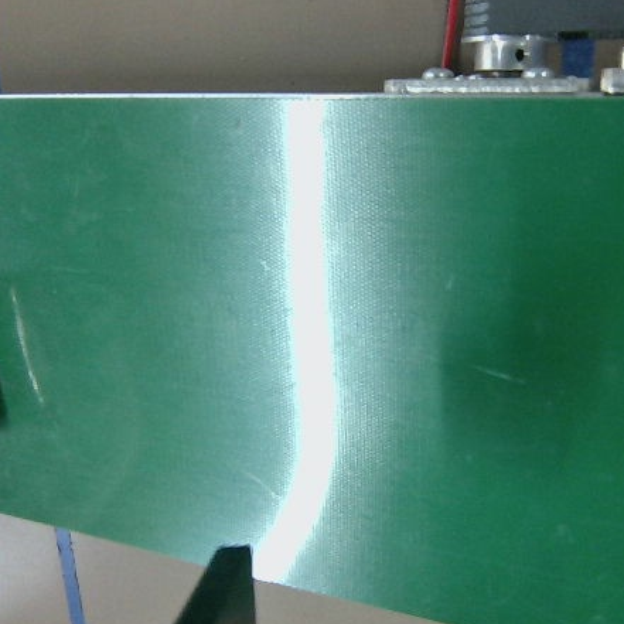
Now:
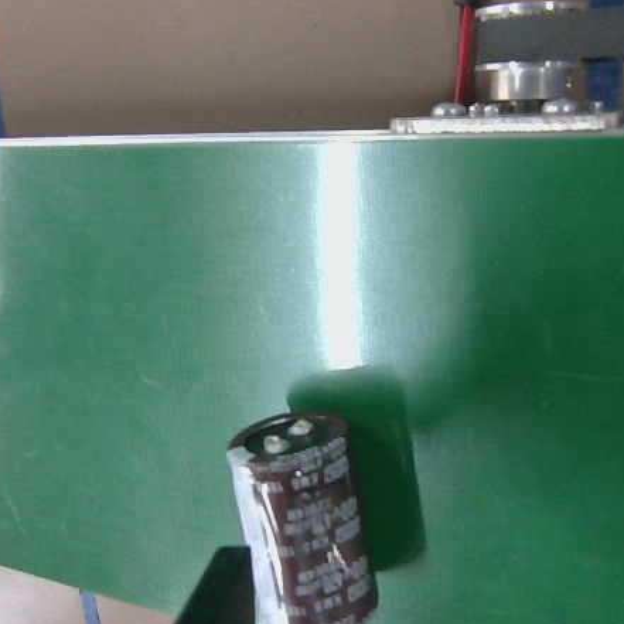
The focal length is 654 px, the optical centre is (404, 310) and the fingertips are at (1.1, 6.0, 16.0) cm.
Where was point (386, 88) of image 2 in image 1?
[379, 60]
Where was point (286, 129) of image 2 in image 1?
[287, 91]
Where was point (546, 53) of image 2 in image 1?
[526, 28]
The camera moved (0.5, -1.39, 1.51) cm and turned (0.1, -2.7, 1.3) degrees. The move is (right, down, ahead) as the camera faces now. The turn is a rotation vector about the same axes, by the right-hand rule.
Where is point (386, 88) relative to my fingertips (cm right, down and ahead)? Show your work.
Same point in image 1: (379, 60)
Lens distortion: small
Without the rotation = (379, 60) rotated by (-0.1, 2.7, -1.3) degrees = (404, 62)
Parallax in y = 62 - 88 = -26 px
Pixels from centre = 62 - 310 = -248 px
Depth = (focal length × move down - pixels from centre × move ahead) / parallax = (654 × (-1.39) - (-248) × 1.51) / (-26) = (-909.06 - (-374.48)) / (-26) = -534.58 / (-26) = 20.6 cm
Right of the camera = (x - centre x) × depth / focal length = (386 - 404) × 20.6 / 654 = -0.6 cm
Down from the camera = (y - centre y) × depth / focal length = (88 - 310) × 20.6 / 654 = -7.0 cm
Offset = (right, down, depth) - fingertips = (-0.6, -7.0, 20.6) - (1.1, 6.0, 16.0) = (-1.7, -13.0, 4.6) cm
Between the fingers? no
